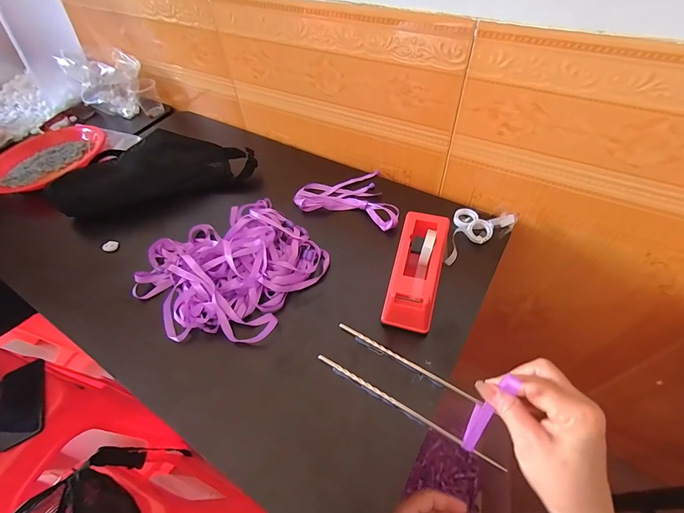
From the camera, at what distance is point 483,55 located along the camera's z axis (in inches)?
16.59

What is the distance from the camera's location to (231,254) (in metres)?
0.460

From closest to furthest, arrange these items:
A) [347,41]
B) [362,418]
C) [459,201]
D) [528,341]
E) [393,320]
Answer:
[362,418], [393,320], [347,41], [459,201], [528,341]

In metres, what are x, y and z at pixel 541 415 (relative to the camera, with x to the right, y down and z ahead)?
(0.168, 0.135, 0.282)

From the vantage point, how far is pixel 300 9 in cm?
50.3

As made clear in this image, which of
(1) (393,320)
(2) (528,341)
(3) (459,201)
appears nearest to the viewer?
(1) (393,320)

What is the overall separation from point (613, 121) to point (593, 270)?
0.255 metres

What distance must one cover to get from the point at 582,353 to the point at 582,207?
0.399 metres

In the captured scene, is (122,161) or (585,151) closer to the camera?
(585,151)

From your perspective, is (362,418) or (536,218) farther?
(536,218)

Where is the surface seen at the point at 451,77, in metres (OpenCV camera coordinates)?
(0.151, -0.246, 0.459)

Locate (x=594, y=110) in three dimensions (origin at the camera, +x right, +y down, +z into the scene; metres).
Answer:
(0.307, -0.177, 0.406)

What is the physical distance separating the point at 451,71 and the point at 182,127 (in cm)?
64.9

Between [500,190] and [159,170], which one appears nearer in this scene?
[500,190]

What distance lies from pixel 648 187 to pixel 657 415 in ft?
2.241

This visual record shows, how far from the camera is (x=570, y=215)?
0.514m

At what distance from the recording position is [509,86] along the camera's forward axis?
43.1 centimetres

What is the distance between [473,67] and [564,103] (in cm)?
12.0

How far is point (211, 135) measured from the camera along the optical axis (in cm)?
79.8

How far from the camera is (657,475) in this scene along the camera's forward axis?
0.818 meters

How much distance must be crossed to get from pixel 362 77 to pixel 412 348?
41.9 cm

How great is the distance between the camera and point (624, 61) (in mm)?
360

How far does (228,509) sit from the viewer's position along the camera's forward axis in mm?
757
